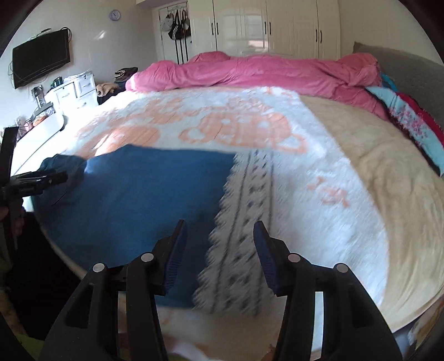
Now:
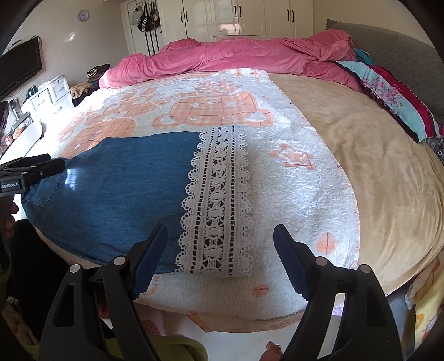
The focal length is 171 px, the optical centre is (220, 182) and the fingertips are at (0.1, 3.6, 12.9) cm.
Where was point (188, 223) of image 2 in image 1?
[214, 257]
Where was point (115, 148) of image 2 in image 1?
[137, 157]
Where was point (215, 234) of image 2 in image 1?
[245, 274]
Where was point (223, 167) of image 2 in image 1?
[260, 197]
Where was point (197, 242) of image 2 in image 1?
[222, 279]
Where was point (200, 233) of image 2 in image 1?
[226, 270]
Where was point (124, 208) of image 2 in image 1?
[143, 229]
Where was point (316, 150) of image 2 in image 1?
[351, 186]
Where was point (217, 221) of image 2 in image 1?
[249, 260]
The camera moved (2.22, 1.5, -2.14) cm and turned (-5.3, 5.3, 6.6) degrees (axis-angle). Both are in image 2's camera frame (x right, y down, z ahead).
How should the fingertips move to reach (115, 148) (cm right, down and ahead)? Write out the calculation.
Same point in image 1: (137, 157)
Lens distortion: too large to triangulate
Depth: about 27.1 cm
Right of the camera: about -19.6 cm
Down from the camera: about -6.4 cm
From the fingertips = (right, down, depth) - fingertips = (-19.6, -6.4, 27.1) - (0.1, 3.6, 12.9) = (-19.7, -10.0, 14.2) cm
Between the fingers? no
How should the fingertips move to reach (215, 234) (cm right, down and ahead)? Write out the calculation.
Same point in image 1: (245, 274)
Lens distortion: too large to triangulate
Depth: about 14.5 cm
Right of the camera: about -0.5 cm
Down from the camera: about 4.6 cm
From the fingertips = (right, down, depth) - fingertips = (-0.5, 4.6, 14.5) - (0.1, 3.6, 12.9) = (-0.6, 1.0, 1.6) cm
Between the fingers? maybe
